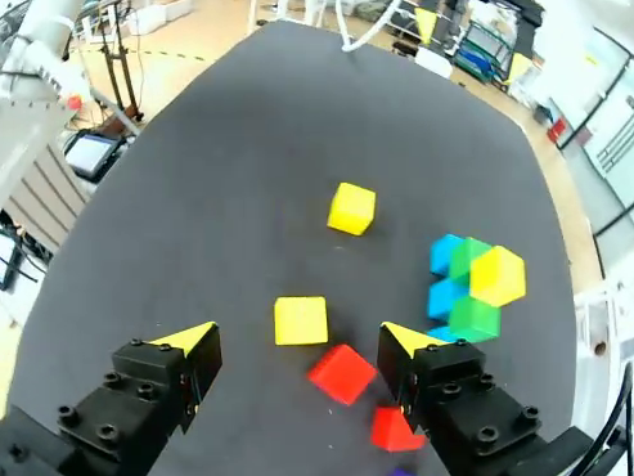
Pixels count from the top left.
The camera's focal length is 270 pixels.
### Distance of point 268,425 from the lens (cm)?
15.2 cm

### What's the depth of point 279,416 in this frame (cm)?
15.7 cm

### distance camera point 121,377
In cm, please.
6.1 cm

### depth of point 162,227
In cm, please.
20.1 cm

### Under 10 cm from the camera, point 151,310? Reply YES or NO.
NO

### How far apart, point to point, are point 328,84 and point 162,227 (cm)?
30.2 cm

